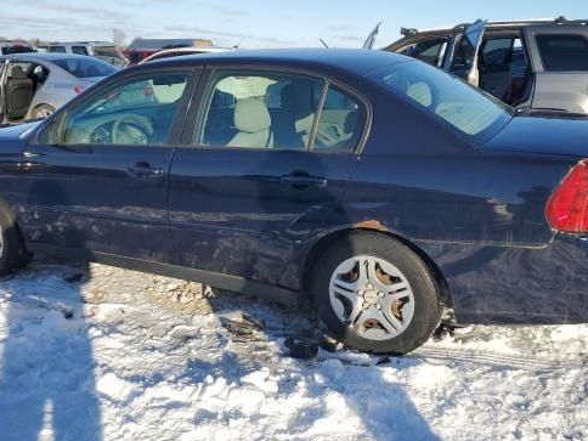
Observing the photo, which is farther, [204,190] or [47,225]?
[47,225]

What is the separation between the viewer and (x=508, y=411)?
267cm

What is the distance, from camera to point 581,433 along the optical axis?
251 cm

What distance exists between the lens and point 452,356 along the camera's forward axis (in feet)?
10.3

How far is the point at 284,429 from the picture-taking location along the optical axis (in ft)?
8.38

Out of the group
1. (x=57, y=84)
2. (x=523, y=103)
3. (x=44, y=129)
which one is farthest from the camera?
(x=57, y=84)

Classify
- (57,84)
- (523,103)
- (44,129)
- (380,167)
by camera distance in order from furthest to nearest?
1. (57,84)
2. (523,103)
3. (44,129)
4. (380,167)

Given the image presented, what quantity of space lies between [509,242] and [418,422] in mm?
901

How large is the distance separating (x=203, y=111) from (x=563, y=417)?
238cm

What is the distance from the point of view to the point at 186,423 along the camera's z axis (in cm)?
260

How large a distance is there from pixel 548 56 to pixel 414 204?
158 inches

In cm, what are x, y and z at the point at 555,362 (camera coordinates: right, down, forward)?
(132, 72, 305)

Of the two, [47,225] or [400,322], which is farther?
[47,225]

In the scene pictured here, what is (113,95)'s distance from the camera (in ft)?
12.2

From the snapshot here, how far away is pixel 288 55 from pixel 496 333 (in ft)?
6.48

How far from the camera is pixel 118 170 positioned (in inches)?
140

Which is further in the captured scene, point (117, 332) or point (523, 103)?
point (523, 103)

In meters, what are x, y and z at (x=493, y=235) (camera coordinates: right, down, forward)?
(0.91, 0.07, 2.75)

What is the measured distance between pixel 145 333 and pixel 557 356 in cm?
224

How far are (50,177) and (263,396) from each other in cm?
211

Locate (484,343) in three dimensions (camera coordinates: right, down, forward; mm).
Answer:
(1034, 667, 3276)

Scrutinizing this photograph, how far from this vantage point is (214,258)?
3.44 m

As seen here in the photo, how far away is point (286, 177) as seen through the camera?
3075 mm
